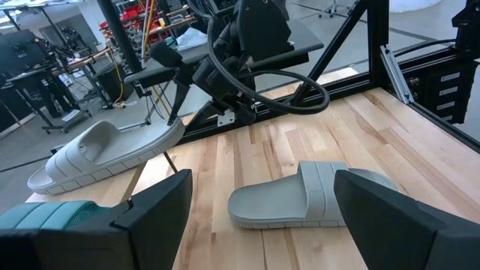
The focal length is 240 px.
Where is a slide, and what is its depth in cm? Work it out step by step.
Position in the image: (101, 153)
Edge pixels: (93, 124), (114, 175)
Apparent size = √((114 − 93)² + (175 − 124)²) = 55 px
True size ≈ 8.8 cm
Distance from the camera = focal length × true size ÷ apparent size = 240 × 8.8 ÷ 55 = 38.4 cm
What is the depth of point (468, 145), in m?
0.403
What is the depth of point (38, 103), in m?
3.692
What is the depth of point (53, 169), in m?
0.362
